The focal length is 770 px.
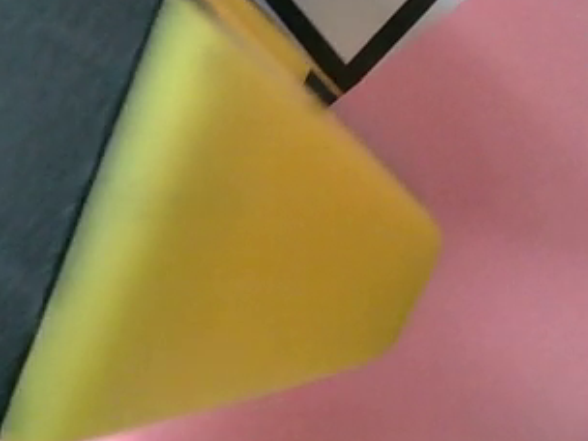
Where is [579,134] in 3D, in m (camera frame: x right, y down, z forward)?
(0.038, -0.012, 0.102)

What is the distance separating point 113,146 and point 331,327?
0.029 meters

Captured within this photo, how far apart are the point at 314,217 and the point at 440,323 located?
5.5 centimetres

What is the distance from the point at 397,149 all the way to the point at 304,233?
0.057m

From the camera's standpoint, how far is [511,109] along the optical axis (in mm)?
108

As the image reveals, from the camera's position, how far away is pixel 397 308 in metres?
0.076

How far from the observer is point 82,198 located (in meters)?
0.052

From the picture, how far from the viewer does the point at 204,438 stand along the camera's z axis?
0.437ft

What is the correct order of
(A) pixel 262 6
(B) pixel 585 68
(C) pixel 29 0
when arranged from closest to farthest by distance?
(C) pixel 29 0, (B) pixel 585 68, (A) pixel 262 6

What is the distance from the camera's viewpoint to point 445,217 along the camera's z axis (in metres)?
0.112

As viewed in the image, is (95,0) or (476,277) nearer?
(95,0)

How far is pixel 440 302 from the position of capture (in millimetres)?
112

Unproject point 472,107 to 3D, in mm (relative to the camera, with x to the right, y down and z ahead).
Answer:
(26, -16, 111)

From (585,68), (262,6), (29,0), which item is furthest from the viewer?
(262,6)

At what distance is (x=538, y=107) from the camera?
4.16 inches

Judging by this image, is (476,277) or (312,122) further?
(476,277)

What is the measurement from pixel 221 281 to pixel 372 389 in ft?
0.209

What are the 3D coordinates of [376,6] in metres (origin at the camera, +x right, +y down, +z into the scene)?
(0.013, -0.034, 0.120)

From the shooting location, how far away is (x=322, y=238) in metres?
0.065

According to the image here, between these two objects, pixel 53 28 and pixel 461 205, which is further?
pixel 461 205

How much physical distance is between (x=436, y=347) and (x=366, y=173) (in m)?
0.053

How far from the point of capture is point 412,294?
3.06 inches
